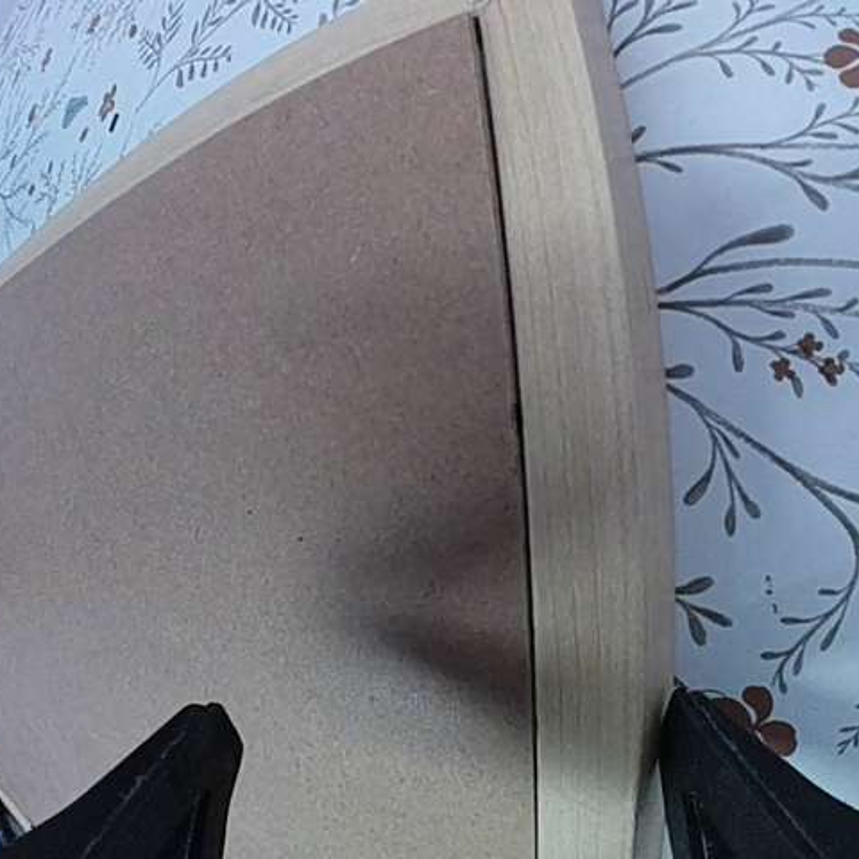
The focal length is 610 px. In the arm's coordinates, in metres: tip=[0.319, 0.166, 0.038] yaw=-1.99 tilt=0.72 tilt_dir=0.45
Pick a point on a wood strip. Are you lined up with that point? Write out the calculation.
Wood strip: at (596, 433)
Where the gripper would land if lowered straight down: (488, 704)
Offset right in the image ≈ 0.020 m
Offset up in the image ≈ 0.051 m
Image right, in the arm's axes = (cos(yaw), sin(yaw)) = (cos(-1.99), sin(-1.99)) = (-0.407, -0.913)
Image up, in the arm's axes = (-sin(yaw), cos(yaw)) = (0.913, -0.407)
Move = offset right × image right + offset up × image up = 0.020 × (-0.407, -0.913) + 0.051 × (0.913, -0.407) = (0.038, -0.039) m
Goal = tip + move = (0.319, 0.166) + (0.038, -0.039) = (0.357, 0.127) m
Length of the move = √(0.038² + (-0.039)²) = 0.054 m
Lined up (within 0.02 m)? 0.054 ≥ 0.02, so no
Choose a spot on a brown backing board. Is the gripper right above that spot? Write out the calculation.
Brown backing board: at (222, 442)
Where the gripper would land if lowered straight down: (488, 704)
Offset right in the image ≈ -0.073 m
Offset up in the image ≈ 0.048 m
Image right, in the arm's axes = (cos(yaw), sin(yaw)) = (cos(-1.99), sin(-1.99)) = (-0.407, -0.913)
Image up, in the arm's axes = (-sin(yaw), cos(yaw)) = (0.913, -0.407)
Move = offset right × image right + offset up × image up = -0.073 × (-0.407, -0.913) + 0.048 × (0.913, -0.407) = (0.074, 0.047) m
Goal = tip + move = (0.319, 0.166) + (0.074, 0.047) = (0.393, 0.213) m
Length of the move = √(0.074² + 0.047²) = 0.088 m
Lined up (within 0.02 m)? 0.088 ≥ 0.02, so no
